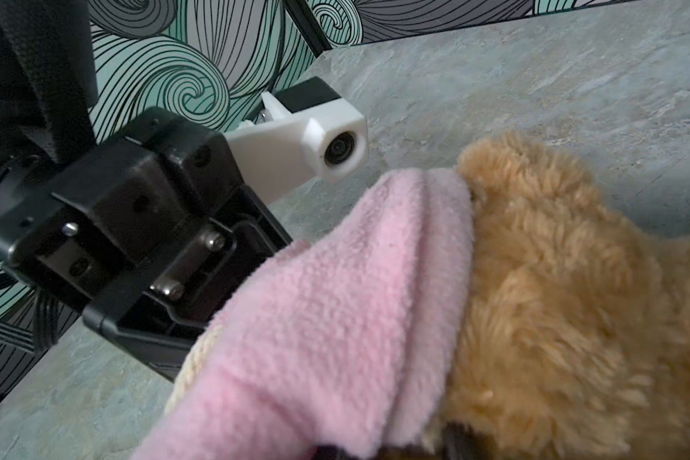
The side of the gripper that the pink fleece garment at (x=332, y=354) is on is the left.
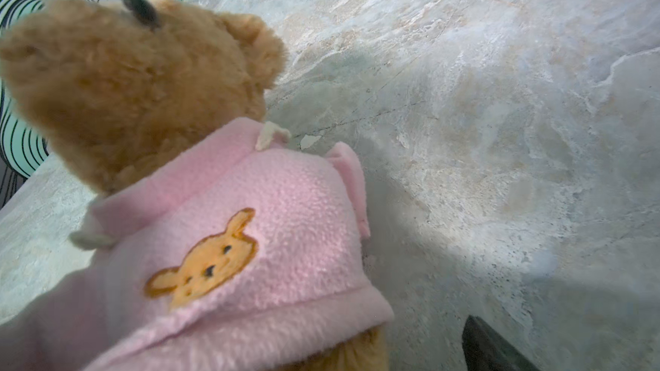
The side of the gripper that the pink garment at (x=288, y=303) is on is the left.
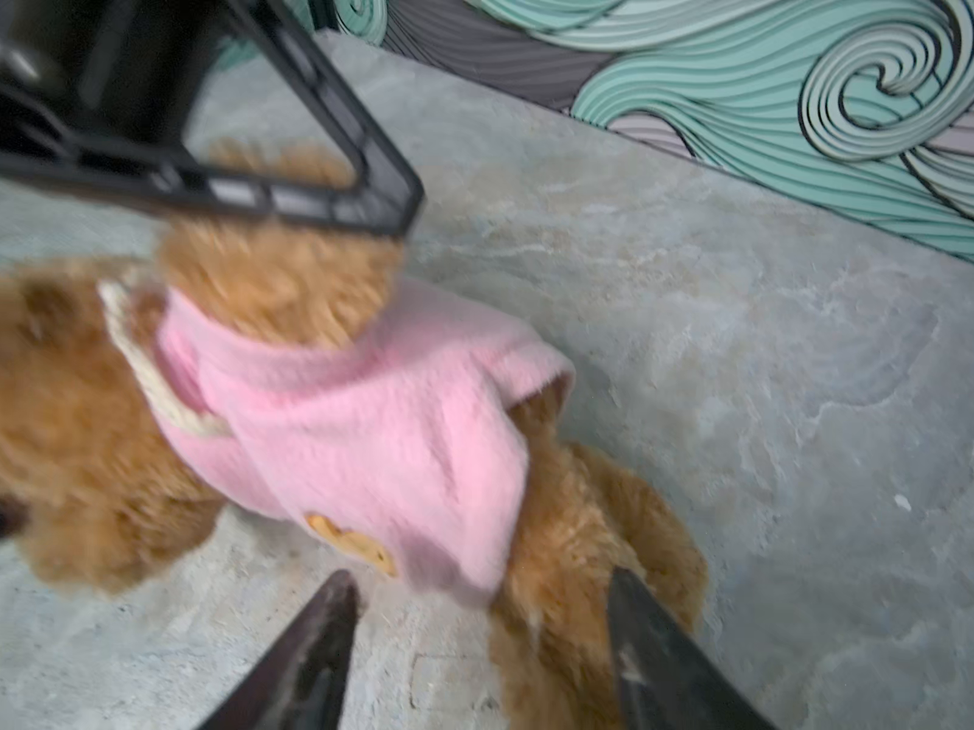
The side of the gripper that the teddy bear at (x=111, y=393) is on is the left.
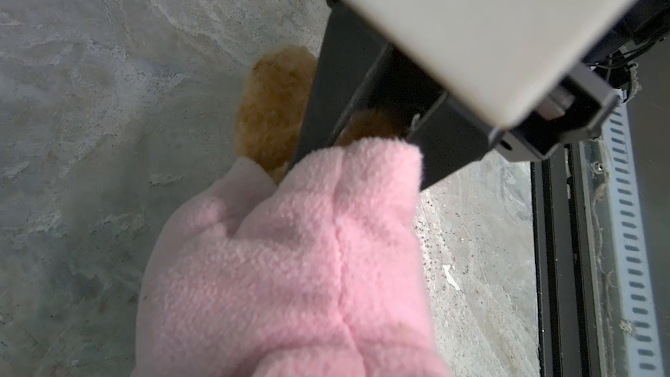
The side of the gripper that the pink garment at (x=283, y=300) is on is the left.
